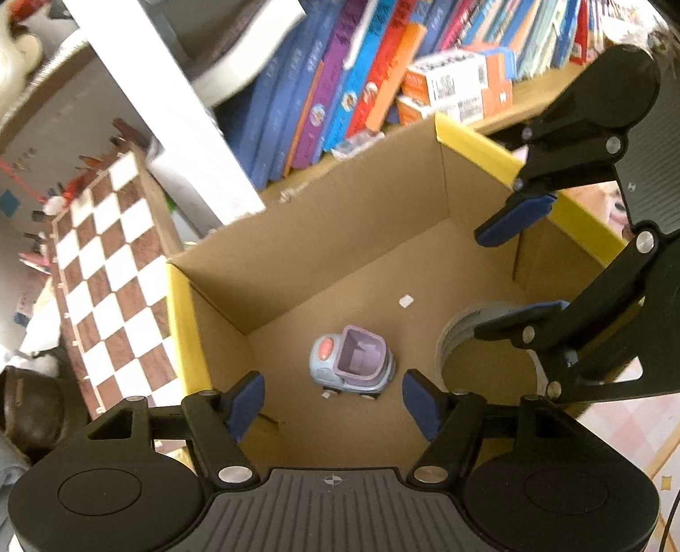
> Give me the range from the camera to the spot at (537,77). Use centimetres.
38.6 cm
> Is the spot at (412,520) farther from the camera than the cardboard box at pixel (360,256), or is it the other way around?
The cardboard box at pixel (360,256)
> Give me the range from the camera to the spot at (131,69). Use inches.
6.2 in
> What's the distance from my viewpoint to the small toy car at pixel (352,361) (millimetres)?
223 mm
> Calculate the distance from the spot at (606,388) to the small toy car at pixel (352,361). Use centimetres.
17.0 cm
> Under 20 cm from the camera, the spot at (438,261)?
No
